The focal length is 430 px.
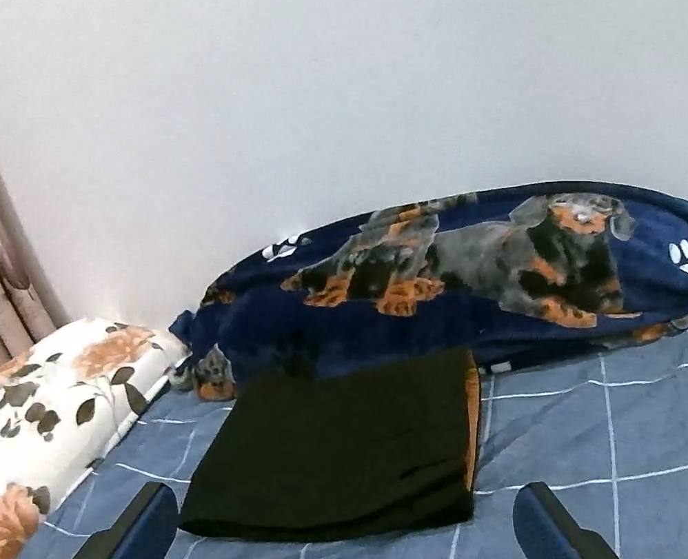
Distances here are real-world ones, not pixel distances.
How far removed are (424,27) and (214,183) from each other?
1.510ft

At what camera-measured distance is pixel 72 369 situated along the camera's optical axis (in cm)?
73.7

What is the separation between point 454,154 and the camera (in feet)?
2.064

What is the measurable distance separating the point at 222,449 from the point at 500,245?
0.417m

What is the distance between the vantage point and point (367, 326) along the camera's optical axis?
551mm

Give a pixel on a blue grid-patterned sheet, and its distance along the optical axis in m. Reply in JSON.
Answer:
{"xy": [658, 518], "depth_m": 0.217}

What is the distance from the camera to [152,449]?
1.865ft

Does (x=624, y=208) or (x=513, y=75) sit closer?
(x=624, y=208)

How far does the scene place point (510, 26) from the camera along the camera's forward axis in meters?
0.527

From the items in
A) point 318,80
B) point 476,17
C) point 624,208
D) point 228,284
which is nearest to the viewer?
point 624,208

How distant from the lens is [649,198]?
44.7 centimetres

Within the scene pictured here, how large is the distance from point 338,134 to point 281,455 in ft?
1.628

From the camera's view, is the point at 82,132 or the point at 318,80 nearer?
the point at 318,80

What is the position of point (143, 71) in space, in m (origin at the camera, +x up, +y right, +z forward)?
(0.433, -0.384, 0.708)

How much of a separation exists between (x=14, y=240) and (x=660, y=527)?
1.399 metres

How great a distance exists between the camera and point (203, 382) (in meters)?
0.687

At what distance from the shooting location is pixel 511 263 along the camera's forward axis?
1.552 feet

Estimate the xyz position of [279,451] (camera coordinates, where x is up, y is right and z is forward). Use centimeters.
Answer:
(-18.5, -7.1, 43.4)
